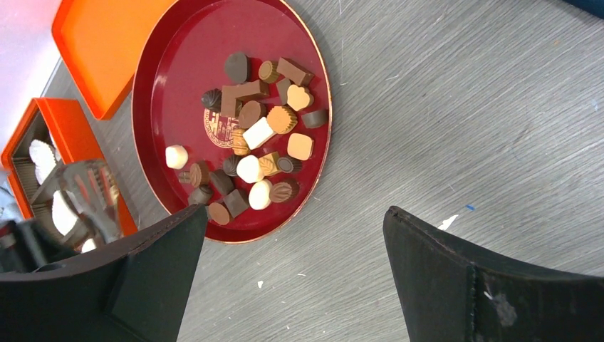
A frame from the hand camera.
### To move the red tray @ column 206, row 28 toward the frame edge it is already nearest, should the wrist yaw right or left?
a) right
b) left
a)

### Which half of the picture (right or left) would you mask so that the part of the red tray @ column 206, row 28 stays visible?
a) right
b) left
a)

### If a vertical line through the gripper splits the frame and I delete the piece holding the gold emblem, is it the right or left piece that gets deleted?
a) left
b) right
a)

